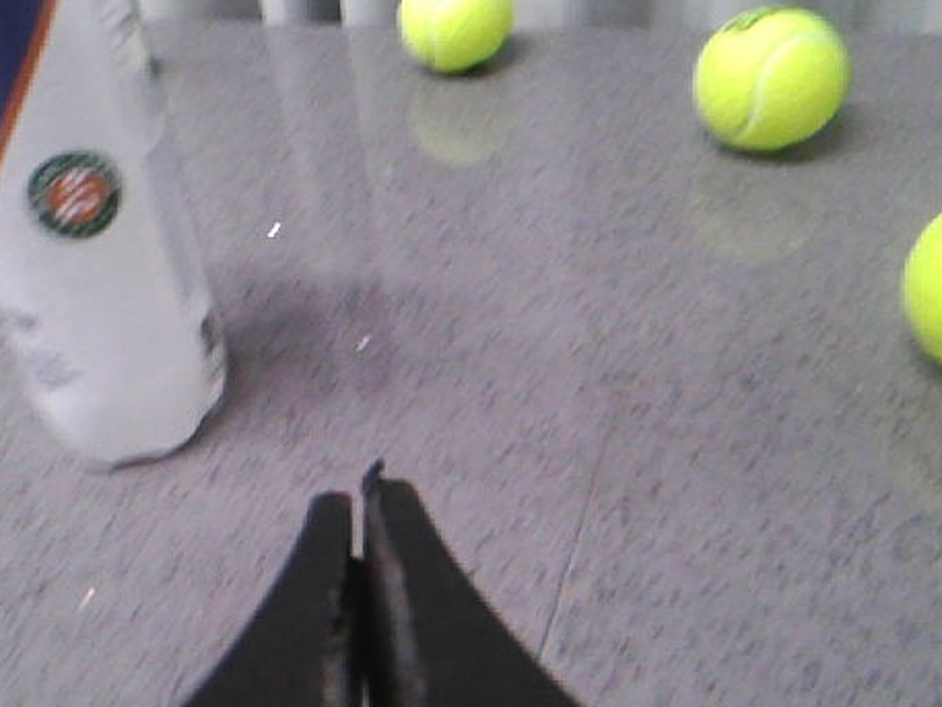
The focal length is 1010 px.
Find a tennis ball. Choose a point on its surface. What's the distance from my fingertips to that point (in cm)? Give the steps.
Where the fingertips would meet: pixel (371, 564), depth ≈ 11.7 cm
Tennis ball: pixel (771, 77), depth ≈ 46.3 cm
Ahead = object depth − fingertip depth = 46.3 − 11.7 = 34.6 cm
Right of the fingertips ≈ 19.0 cm
Down from the fingertips ≈ -12.6 cm
Straight-line distance = √(ahead² + right² + down²) = √(34.6² + 19.0² + (-12.6)²) = 41.4 cm
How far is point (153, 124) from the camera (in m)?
0.31
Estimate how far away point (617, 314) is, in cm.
41.3
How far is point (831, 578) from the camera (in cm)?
29.8
